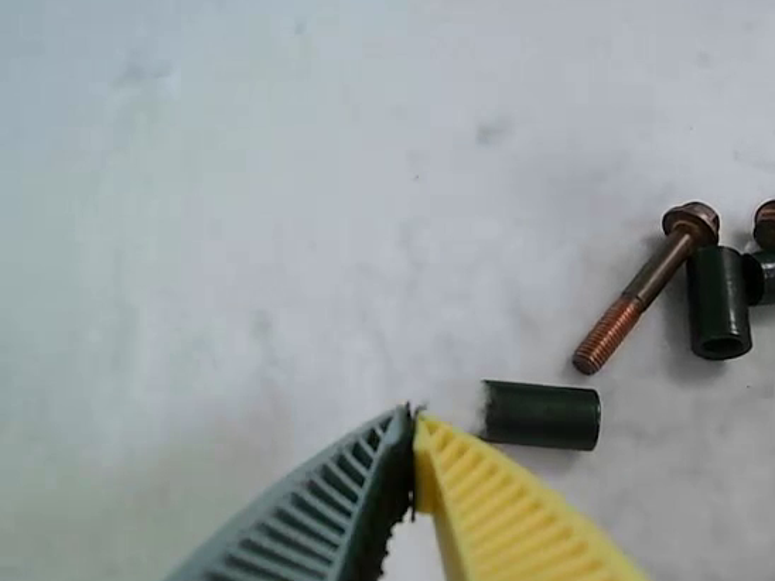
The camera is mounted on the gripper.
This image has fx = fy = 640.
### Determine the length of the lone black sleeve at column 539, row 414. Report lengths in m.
0.03 m.

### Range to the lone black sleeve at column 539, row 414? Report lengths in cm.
18 cm.

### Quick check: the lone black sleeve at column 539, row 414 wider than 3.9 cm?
No.

